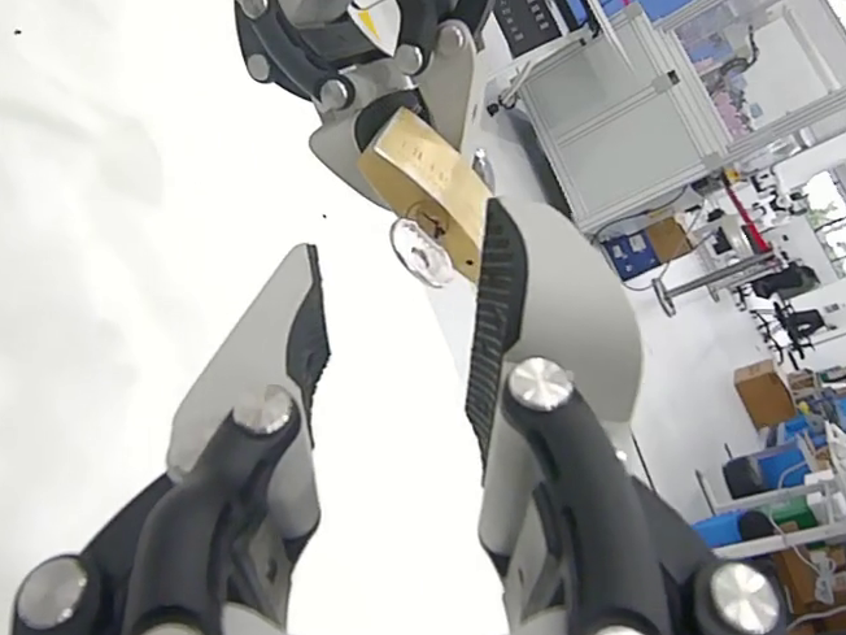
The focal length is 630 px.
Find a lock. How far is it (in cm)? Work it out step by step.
Pixel: (428, 174)
Edge pixels: (412, 220), (468, 161)
Span in pixels = sqrt((468 - 412)^2 + (220 - 161)^2) = 81 px
Physical span ≈ 2.2 cm
Distance = focal length * physical span / span in pixels = 630 * 2.2 / 81 = 17.1 cm
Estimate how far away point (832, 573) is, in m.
2.41
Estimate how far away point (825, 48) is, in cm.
302.8
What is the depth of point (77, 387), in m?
0.27
